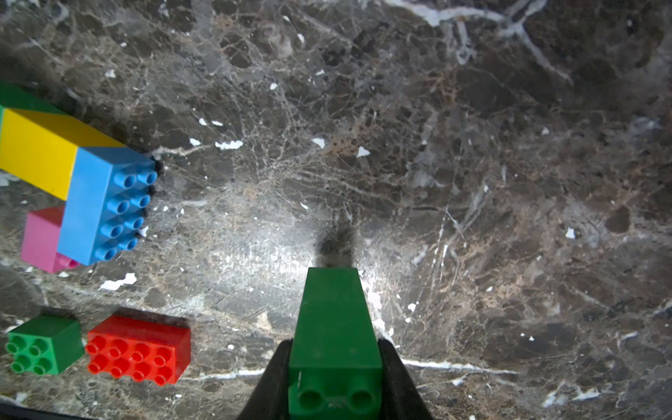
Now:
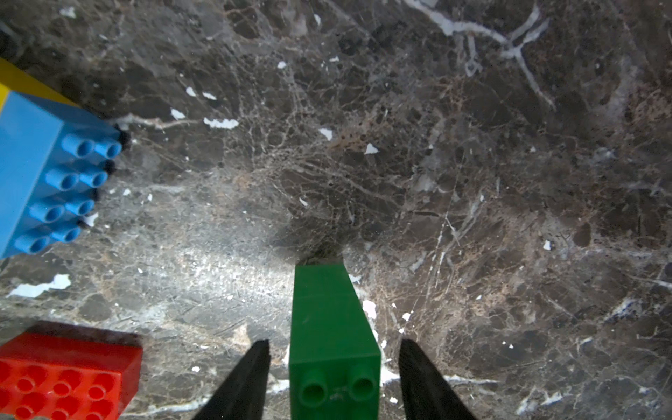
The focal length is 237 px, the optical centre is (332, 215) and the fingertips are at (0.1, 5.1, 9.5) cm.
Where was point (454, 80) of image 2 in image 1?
[445, 71]
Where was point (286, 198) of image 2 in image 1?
[289, 204]
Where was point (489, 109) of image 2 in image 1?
[487, 95]
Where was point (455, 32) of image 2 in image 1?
[442, 21]
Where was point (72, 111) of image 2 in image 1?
[120, 152]
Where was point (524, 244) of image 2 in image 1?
[541, 233]
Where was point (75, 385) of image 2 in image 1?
[145, 354]
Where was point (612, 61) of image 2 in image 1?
[650, 14]
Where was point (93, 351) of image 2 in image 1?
[156, 330]
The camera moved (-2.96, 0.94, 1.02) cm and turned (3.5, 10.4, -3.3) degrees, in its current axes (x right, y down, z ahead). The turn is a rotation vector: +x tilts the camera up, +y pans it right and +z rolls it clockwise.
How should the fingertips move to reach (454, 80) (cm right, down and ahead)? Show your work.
Match in image 1: (445, 71)
Lens distortion: small
Without the rotation = (445, 71) rotated by (-3.5, -10.4, 3.3) degrees = (400, 104)
Disparity in x = 400 - 454 = -54 px
Pixels from centre = 400 - 332 = 68 px
Depth = (focal length * move right - pixels from centre * move ahead) / disparity = (237 * (-2.96) - 68 * 1.02) / (-54) = (-701.52 - 69.36) / (-54) = -770.88 / (-54) = 14.3 cm
Right of the camera ~ 7.4 cm
Down from the camera ~ -7.6 cm
From the fingertips = (right, down, depth) - fingertips = (7.4, -7.6, 14.3) - (0.1, 5.1, 9.5) = (7.3, -12.7, 4.8) cm
Is that point where the fingertips would close? no
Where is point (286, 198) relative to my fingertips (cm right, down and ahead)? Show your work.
Match in image 1: (289, 204)
Lens distortion: small
Without the rotation = (289, 204) rotated by (-3.5, -10.4, 3.3) degrees = (243, 214)
Disparity in x = 243 - 286 = -43 px
Pixels from centre = 243 - 332 = -89 px
Depth = (focal length * move right - pixels from centre * move ahead) / disparity = (237 * (-2.96) - (-89) * 1.02) / (-43) = (-701.52 - (-90.78)) / (-43) = -610.74 / (-43) = 14.2 cm
Right of the camera = (x - centre x) * depth / focal length = (286 - 332) * 14.2 / 237 = -2.8 cm
Down from the camera = (y - centre y) * depth / focal length = (198 - 215) * 14.2 / 237 = -1.0 cm
From the fingertips = (right, down, depth) - fingertips = (-2.8, -1.0, 14.2) - (0.1, 5.1, 9.5) = (-2.9, -6.1, 4.7) cm
Is that point where the fingertips would close? no
